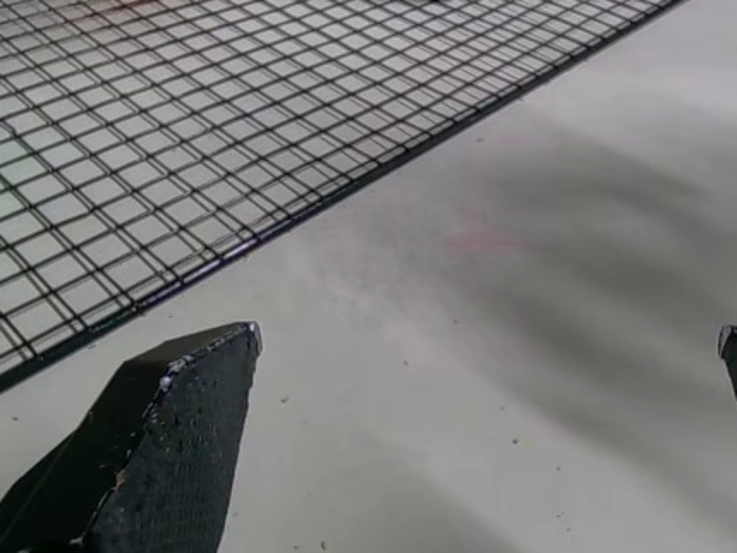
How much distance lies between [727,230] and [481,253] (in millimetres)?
80

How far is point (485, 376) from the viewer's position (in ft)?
0.527

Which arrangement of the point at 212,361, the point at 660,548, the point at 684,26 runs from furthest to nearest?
1. the point at 684,26
2. the point at 660,548
3. the point at 212,361

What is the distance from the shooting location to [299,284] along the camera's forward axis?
18.4 centimetres

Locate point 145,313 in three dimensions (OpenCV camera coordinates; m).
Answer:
(-0.056, 0.010, 0.178)

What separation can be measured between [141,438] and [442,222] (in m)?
0.145

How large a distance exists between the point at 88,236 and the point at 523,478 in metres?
0.138

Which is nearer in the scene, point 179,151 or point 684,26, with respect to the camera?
point 179,151

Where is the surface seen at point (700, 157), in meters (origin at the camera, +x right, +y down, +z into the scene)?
(0.117, -0.042, 0.230)

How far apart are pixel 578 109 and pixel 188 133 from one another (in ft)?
0.465

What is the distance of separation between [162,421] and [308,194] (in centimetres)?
14.6

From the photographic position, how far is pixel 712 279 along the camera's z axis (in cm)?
18.5

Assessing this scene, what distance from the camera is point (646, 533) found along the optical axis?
0.131 meters

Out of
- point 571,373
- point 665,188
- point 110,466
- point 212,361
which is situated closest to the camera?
point 110,466

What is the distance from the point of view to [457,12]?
1.020 feet

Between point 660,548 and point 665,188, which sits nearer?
point 660,548

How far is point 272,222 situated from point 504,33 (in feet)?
0.517

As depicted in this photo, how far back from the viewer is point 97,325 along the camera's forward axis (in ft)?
0.572

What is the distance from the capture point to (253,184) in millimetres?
217

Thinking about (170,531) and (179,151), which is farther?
(179,151)

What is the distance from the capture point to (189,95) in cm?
25.6

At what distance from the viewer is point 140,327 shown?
17.4cm

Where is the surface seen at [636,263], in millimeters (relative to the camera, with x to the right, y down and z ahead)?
(77, -4, 190)
